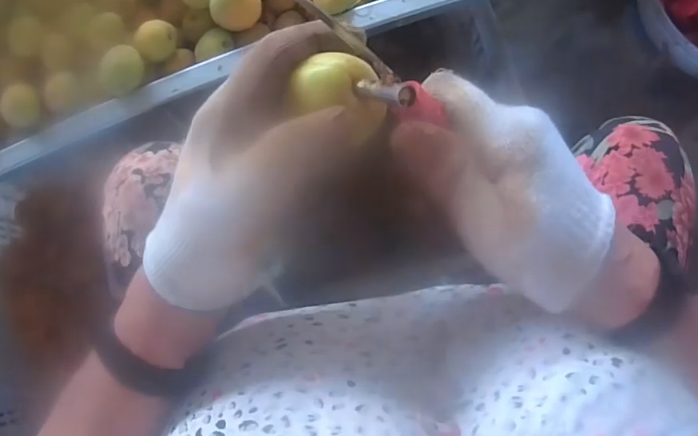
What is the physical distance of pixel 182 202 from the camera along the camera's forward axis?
0.678ft

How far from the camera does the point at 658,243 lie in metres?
0.37

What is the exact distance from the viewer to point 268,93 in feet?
0.71

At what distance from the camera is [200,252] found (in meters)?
0.21

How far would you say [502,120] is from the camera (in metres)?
0.20

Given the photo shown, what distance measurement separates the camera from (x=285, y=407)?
8.68 inches

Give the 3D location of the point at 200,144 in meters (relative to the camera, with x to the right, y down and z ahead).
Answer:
(-0.066, -0.032, 0.210)

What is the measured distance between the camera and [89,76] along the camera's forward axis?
0.47 m

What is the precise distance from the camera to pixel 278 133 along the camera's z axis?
199 mm

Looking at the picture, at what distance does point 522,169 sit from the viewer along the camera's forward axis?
19.3 centimetres
